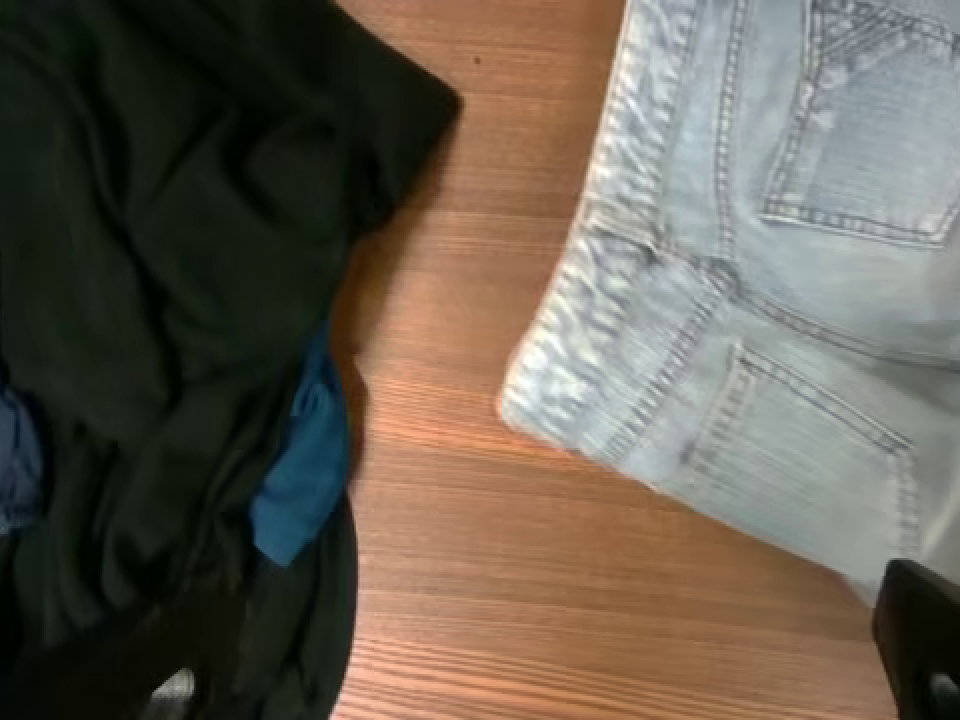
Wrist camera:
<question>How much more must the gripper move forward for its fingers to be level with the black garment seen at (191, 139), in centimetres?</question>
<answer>22.6 centimetres more.</answer>
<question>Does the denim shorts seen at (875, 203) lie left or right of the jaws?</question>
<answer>Right!</answer>
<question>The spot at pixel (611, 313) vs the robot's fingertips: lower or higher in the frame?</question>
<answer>In the frame, the spot at pixel (611, 313) appears higher than the robot's fingertips.</answer>
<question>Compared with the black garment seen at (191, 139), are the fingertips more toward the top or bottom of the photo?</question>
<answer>The fingertips are closer to the bottom edge than the black garment seen at (191, 139).</answer>
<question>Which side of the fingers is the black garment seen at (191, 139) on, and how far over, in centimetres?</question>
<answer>I'd say 16.5 centimetres left.</answer>
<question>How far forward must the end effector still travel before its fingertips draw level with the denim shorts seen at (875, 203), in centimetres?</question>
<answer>Roughly 27.4 centimetres.</answer>
